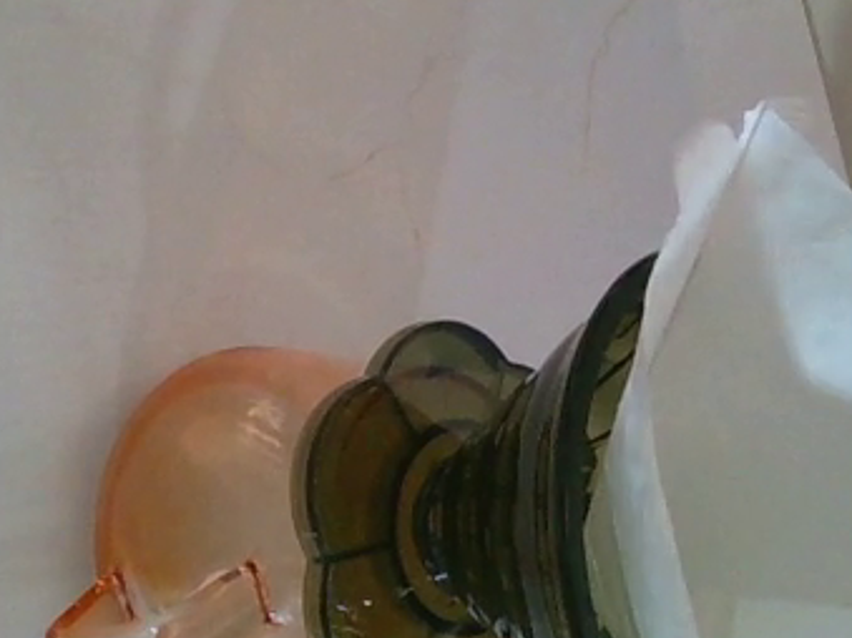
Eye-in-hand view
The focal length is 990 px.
Reading the picture like a line of English text, which of the filter or the dripper would you reach last?
Answer:
The filter.
Slicing the image top to bottom at a point between the dripper and the filter, would the dripper be in the right or left half?
Answer:
Left.
If this image loads line by line from the bottom up, which of the filter or the dripper appears on screen first?
Answer:
The dripper.
